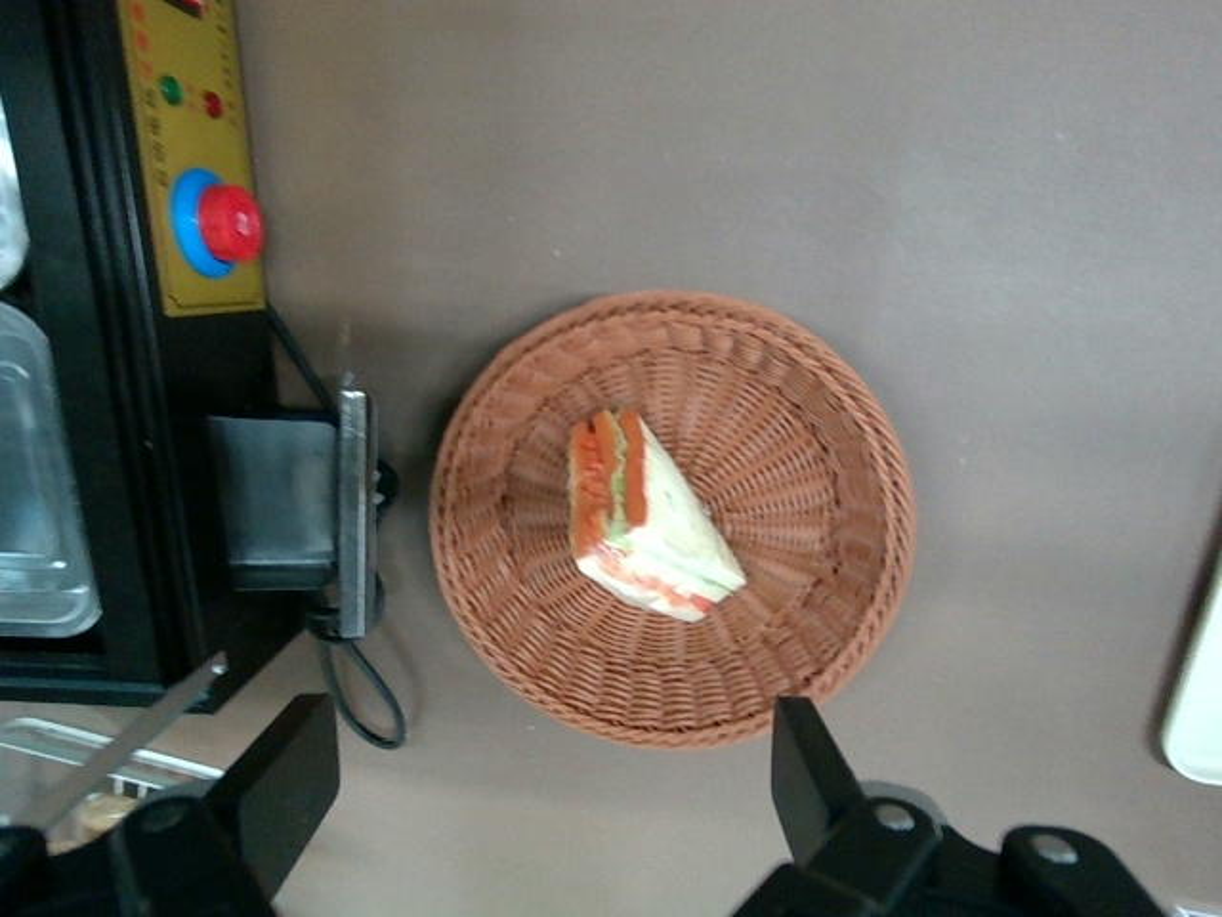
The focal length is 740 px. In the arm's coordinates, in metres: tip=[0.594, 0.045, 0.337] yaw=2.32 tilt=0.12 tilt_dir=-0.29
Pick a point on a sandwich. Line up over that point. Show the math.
Sandwich: pixel (646, 518)
Spot straight below the gripper: (640, 455)
Error right in the image ≈ 0.006 m
Error up in the image ≈ -0.021 m
Image right, in the arm's axes = (cos(yaw), sin(yaw)) = (cos(2.32), sin(2.32)) = (-0.681, 0.732)
Image up, in the arm's axes = (-sin(yaw), cos(yaw)) = (-0.732, -0.681)
Move = error right × image right + error up × image up = 0.006 × (-0.681, 0.732) + (-0.021) × (-0.732, -0.681) = (0.011, 0.019) m
Goal = tip + move = (0.594, 0.045) + (0.011, 0.019) = (0.605, 0.064) m
Distance to move = √(0.011² + 0.019²) = 0.022 m
Lined up before moving (within 0.02 m)? 0.022 ≥ 0.02, so no
